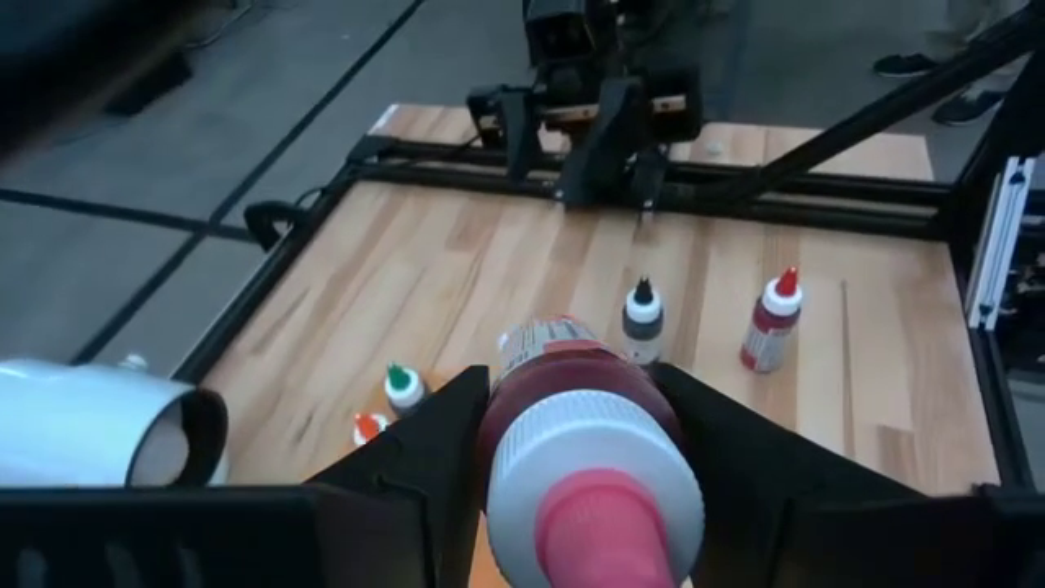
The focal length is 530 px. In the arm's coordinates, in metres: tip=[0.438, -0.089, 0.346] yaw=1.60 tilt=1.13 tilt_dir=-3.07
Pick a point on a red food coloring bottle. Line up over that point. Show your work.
Red food coloring bottle: pixel (575, 428)
Where the gripper would land: (575, 391)
Offset right in the image ≈ -0.001 m
Offset up in the image ≈ -0.028 m
Image right, in the arm's axes = (cos(yaw), sin(yaw)) = (cos(1.60), sin(1.60)) = (-0.029, 1.000)
Image up, in the arm's axes = (-sin(yaw), cos(yaw)) = (-1.000, -0.029)
Move = offset right × image right + offset up × image up = -0.001 × (-0.029, 1.000) + (-0.028) × (-1.000, -0.029) = (0.028, 0.000) m
Target = tip + move = (0.438, -0.089) + (0.028, 0.000) = (0.466, -0.089) m
Distance to move = √(0.028² + 0.000²) = 0.028 m
Lined up already (within 0.02 m)? 0.028 ≥ 0.02, so no
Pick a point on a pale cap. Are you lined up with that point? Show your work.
Pale cap: pixel (591, 492)
Where the gripper would land: (575, 391)
Offset right in the image ≈ 0.001 m
Offset up in the image ≈ -0.036 m
Image right, in the arm's axes = (cos(yaw), sin(yaw)) = (cos(1.60), sin(1.60)) = (-0.029, 1.000)
Image up, in the arm's axes = (-sin(yaw), cos(yaw)) = (-1.000, -0.029)
Move = offset right × image right + offset up × image up = 0.001 × (-0.029, 1.000) + (-0.036) × (-1.000, -0.029) = (0.036, 0.002) m
Target = tip + move = (0.438, -0.089) + (0.036, 0.002) = (0.474, -0.087) m
Distance to move = √(0.036² + 0.002²) = 0.036 m
Lined up (within 0.02 m)? 0.036 ≥ 0.02, so no
